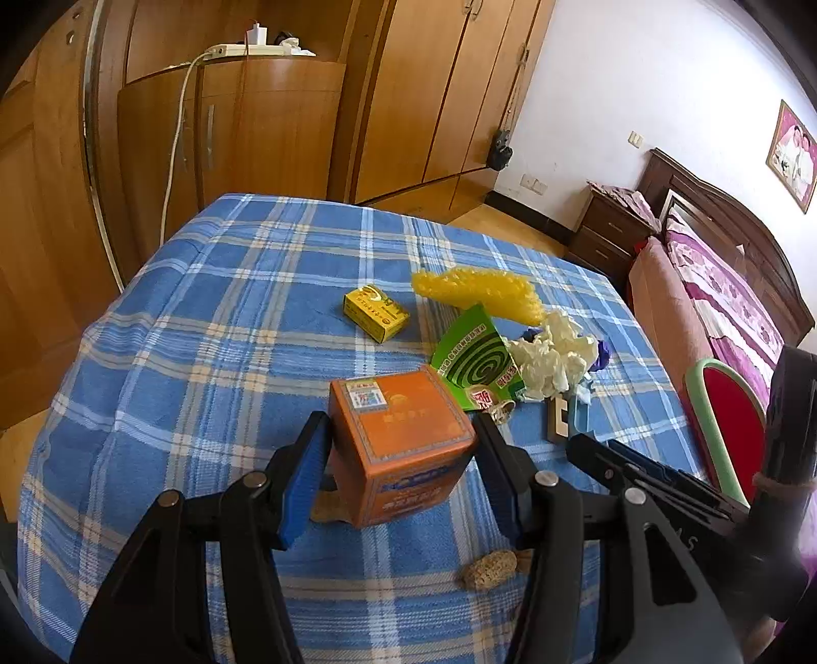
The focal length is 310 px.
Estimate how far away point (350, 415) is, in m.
0.102
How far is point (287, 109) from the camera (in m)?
0.523
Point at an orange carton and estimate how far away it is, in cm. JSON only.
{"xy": [404, 439], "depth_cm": 9.8}
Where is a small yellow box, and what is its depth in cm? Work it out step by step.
Location: (367, 305)
Edge pixels: (351, 291), (398, 331)
Size in pixels = sqrt((398 - 351)**2 + (331 - 291)**2) = 62 px
Physical size ~ 4.4 cm
Distance = focal length * physical size / size in pixels = 310 * 4.4 / 62 = 22.0 cm
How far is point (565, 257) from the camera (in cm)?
170.9
